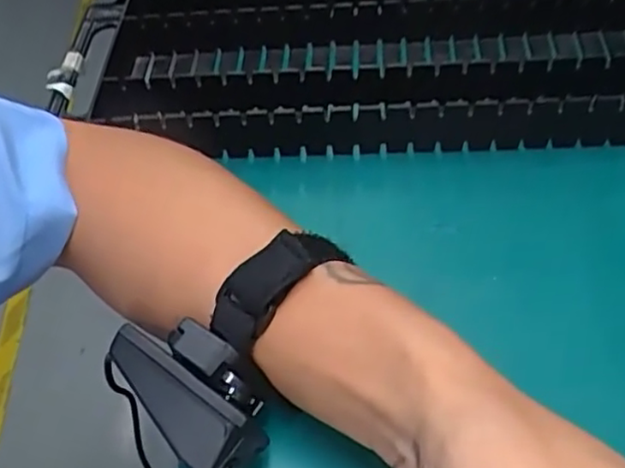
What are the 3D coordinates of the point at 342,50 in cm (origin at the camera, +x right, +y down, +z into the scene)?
(2.0, -12.3, 45.8)

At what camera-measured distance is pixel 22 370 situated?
1.145m

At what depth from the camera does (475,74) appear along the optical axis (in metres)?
0.395

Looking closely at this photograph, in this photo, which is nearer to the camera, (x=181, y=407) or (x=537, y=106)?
(x=181, y=407)

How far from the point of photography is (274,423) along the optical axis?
27.2 cm

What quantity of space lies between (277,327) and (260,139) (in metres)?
0.162

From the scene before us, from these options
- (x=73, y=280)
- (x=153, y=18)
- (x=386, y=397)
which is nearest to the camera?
(x=386, y=397)

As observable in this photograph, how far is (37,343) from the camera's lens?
44.91 inches

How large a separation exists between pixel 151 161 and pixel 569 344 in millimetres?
221

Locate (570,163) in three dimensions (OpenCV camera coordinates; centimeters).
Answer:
(14.4, -3.9, 38.1)

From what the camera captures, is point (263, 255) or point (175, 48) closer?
point (263, 255)

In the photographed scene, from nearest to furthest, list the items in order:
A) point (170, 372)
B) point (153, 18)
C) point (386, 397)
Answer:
point (386, 397) < point (170, 372) < point (153, 18)

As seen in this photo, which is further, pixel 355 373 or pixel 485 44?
pixel 485 44

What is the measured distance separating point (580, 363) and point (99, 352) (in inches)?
37.15

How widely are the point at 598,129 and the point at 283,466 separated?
254mm

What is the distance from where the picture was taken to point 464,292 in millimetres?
338

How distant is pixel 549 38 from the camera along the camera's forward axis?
0.453m

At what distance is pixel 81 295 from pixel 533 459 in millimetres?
995

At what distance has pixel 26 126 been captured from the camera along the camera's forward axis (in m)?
0.302

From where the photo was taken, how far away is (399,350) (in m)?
0.224

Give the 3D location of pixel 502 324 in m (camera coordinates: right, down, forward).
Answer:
(0.094, 0.045, 0.332)

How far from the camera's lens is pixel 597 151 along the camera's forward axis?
38.5 centimetres

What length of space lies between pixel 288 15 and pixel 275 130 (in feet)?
0.314
